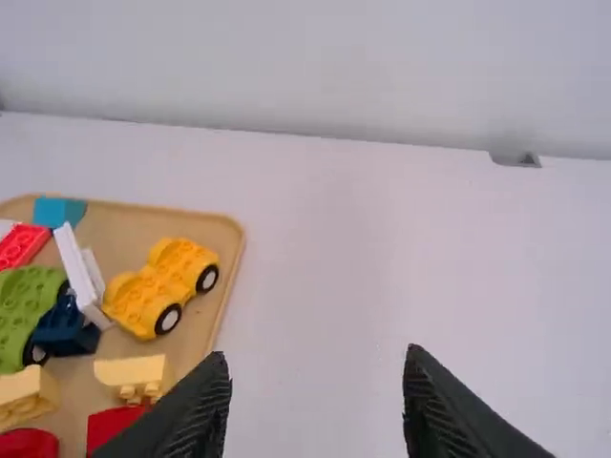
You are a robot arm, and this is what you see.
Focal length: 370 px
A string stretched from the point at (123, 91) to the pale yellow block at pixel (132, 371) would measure 426mm.
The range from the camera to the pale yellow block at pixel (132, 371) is 254mm.
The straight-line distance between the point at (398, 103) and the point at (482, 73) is 110mm.
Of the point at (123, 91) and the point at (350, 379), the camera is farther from the point at (123, 91).
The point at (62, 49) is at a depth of 486mm.
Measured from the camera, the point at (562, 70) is 465mm away.
